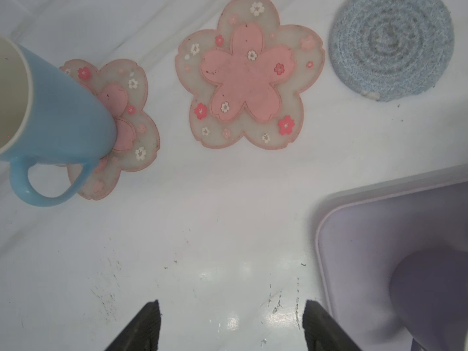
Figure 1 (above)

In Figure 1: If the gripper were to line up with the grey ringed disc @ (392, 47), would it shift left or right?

right

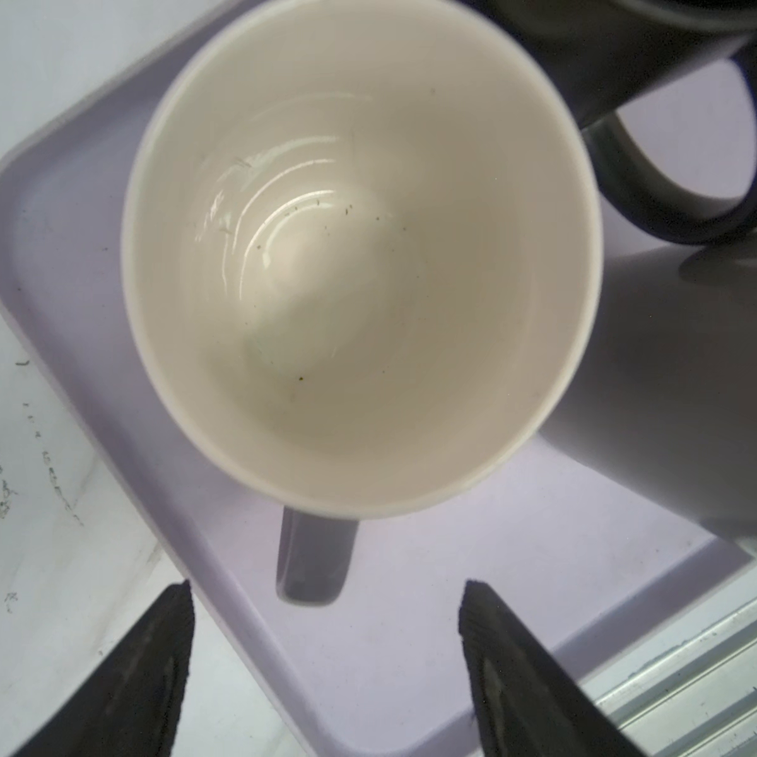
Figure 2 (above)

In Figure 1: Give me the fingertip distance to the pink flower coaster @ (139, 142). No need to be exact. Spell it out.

twenty-one centimetres

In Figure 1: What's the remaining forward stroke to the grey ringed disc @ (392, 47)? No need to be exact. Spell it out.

eighteen centimetres

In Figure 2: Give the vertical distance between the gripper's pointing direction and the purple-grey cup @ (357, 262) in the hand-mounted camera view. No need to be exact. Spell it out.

five centimetres up

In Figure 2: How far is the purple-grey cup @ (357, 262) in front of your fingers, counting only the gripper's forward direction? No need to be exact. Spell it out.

nine centimetres

